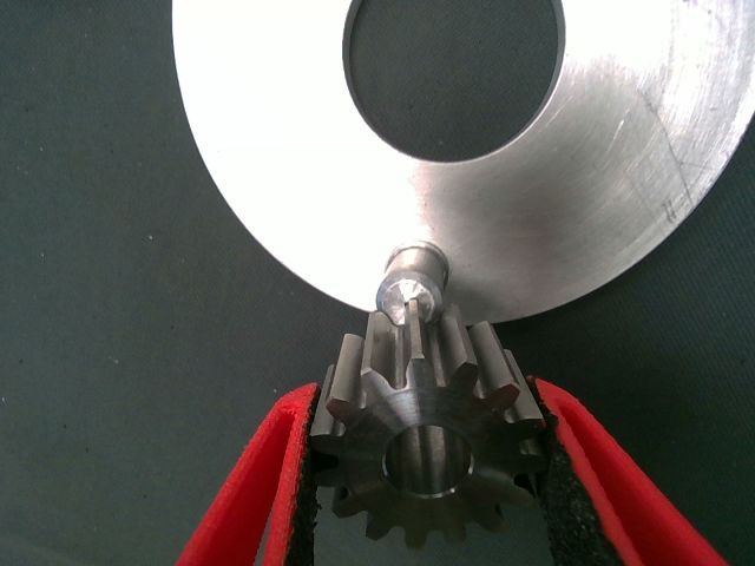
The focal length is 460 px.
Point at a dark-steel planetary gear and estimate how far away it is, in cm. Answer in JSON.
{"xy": [428, 423], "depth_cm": 7.6}
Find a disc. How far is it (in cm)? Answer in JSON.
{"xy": [536, 221], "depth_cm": 11.3}
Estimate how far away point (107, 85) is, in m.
0.12
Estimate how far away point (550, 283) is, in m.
0.12
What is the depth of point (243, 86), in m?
0.11
